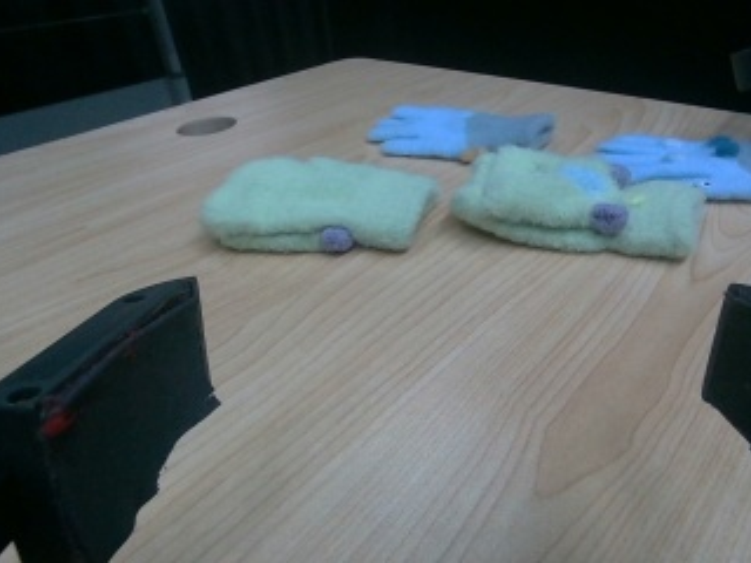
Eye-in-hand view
Tell me the distance from the viewpoint to the fuzzy green glove at pixel (320, 205). Approx. 9.9 inches.
Camera-to-blue glove at pixel (447, 134) range? Approx. 13.7 inches.
Can u tell how long the fuzzy green glove at pixel (320, 205) is Approx. 4.4 inches.
